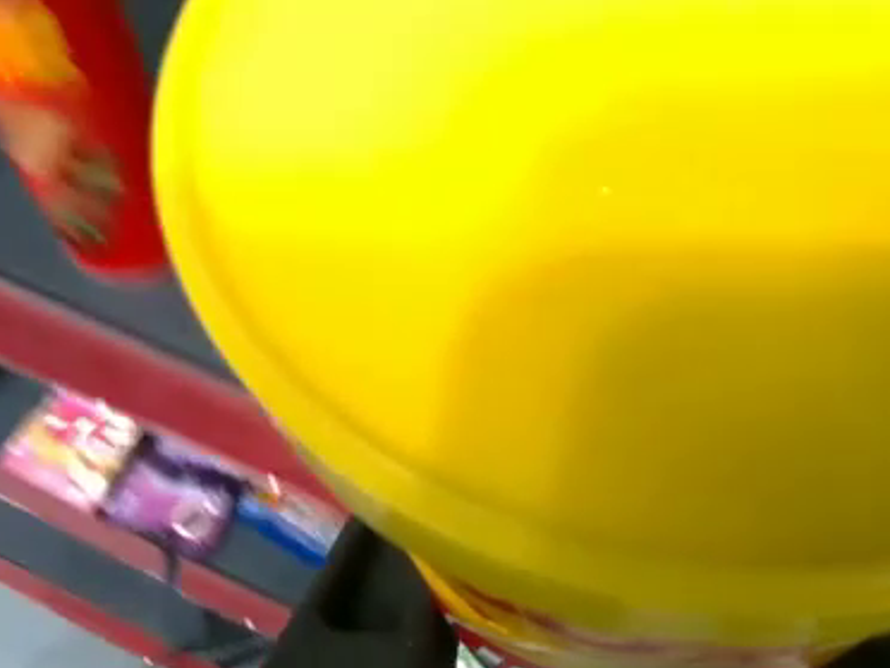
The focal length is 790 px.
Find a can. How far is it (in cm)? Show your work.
Location: (41, 51)
Opposite edges: (9, 155), (142, 70)
Size in pixels = √((142 − 9)² + (155 − 70)²) = 158 px
Actual size ≈ 6.0 cm
Depth = focal length × actual size / size in pixels = 790 × 6.0 / 158 = 30.0 cm
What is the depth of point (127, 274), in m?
0.363
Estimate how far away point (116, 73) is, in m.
0.298
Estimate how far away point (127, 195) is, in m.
0.329
